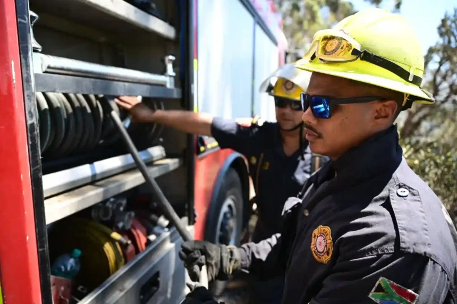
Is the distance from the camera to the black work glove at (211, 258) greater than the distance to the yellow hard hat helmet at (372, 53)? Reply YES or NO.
YES
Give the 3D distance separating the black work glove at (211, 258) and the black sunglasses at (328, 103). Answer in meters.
0.583 m
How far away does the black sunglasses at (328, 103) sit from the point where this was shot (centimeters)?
120.0 cm
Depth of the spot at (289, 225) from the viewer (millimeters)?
1474 mm
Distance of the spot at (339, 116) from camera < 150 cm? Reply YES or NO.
YES
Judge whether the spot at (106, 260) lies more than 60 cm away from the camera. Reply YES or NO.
YES
